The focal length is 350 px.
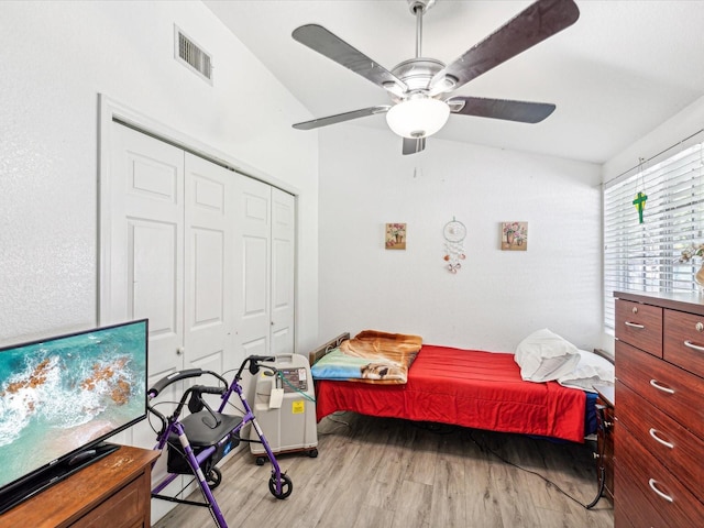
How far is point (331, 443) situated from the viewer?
2701 millimetres

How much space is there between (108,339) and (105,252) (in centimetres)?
42

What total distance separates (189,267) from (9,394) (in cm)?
110

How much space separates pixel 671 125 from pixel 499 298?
1851 millimetres

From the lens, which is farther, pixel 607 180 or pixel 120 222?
pixel 607 180

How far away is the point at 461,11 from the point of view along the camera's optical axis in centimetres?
166

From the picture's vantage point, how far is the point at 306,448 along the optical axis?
8.09 feet

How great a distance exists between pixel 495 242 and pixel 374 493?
2483mm

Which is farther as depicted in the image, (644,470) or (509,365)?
(509,365)

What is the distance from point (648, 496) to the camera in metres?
1.30

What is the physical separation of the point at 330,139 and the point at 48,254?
3.03 metres

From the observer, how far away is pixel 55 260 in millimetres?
1352

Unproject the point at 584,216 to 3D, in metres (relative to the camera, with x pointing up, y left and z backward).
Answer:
(0.45, -2.20, -3.27)

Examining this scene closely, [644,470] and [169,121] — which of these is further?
[169,121]

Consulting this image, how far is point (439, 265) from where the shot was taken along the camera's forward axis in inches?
142

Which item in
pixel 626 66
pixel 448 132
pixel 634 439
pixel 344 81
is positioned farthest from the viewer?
pixel 448 132

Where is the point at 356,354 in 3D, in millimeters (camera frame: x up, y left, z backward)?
(-800, -44, -3043)

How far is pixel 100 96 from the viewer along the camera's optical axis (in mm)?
1503

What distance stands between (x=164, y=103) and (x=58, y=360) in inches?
53.1

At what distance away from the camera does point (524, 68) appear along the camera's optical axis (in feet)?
6.33

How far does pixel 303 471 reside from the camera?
233 centimetres

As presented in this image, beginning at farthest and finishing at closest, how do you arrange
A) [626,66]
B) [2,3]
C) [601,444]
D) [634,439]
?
[601,444] > [626,66] > [634,439] > [2,3]

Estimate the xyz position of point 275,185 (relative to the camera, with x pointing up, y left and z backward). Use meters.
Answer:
(0.69, 0.67, -3.02)
